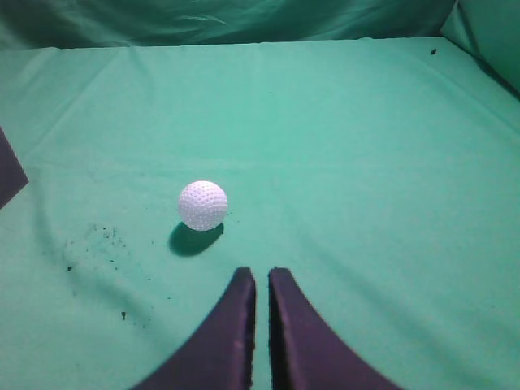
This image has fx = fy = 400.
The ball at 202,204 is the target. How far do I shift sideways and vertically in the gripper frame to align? It's 39 mm left and 70 mm down in the gripper's frame.
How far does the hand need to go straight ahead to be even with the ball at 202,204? 172 mm along the approach axis.
